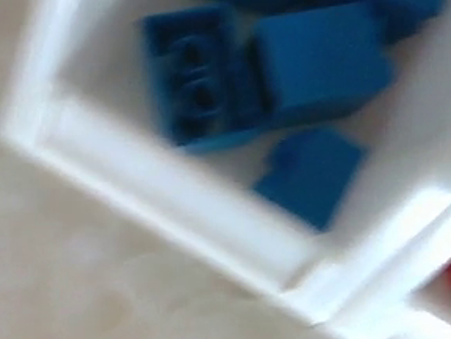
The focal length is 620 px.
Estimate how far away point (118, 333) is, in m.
0.220
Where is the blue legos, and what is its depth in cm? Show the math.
Location: (293, 21)
Opposite edges: (261, 75), (386, 51)
Span in the image = √((386 − 261)² + (75 − 51)²) = 127 px
Real span ≈ 4.4 cm
Distance from the camera = focal length × real span / span in the image = 620 × 4.4 / 127 = 21.5 cm
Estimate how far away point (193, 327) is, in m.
0.222
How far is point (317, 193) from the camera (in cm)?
19.7
